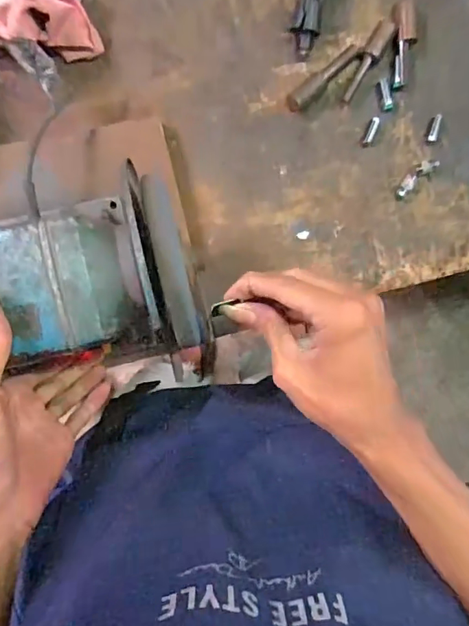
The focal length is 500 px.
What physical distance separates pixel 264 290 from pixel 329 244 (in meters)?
0.20

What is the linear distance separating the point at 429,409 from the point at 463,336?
0.674ft

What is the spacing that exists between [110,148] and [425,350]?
3.366ft

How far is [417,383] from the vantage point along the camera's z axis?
1259 millimetres

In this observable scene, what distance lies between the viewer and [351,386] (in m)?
0.28

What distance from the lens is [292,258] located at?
1.595 ft

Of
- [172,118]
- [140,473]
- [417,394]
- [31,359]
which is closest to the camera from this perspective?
[31,359]

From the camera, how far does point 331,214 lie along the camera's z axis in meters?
0.49

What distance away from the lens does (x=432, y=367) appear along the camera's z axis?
4.147 ft

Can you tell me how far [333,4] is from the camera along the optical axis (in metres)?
0.49

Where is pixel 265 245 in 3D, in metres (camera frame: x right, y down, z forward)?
(0.030, -0.065, 0.485)

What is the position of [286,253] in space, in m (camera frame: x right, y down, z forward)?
(0.051, -0.058, 0.486)

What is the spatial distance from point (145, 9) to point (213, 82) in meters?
0.09

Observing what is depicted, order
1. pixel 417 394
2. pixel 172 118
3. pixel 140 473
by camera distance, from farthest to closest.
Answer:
pixel 417 394
pixel 172 118
pixel 140 473

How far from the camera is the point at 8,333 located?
0.30 meters

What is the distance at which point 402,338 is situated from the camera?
4.037 feet

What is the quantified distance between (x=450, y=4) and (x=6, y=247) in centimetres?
46.8

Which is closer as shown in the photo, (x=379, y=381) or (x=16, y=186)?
(x=379, y=381)

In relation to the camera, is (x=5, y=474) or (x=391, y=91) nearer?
(x=5, y=474)

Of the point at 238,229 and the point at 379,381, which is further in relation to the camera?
the point at 238,229

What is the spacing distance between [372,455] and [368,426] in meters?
0.02

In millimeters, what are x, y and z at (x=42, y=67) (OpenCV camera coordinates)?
(-152, -195, 405)

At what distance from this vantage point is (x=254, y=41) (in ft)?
1.55
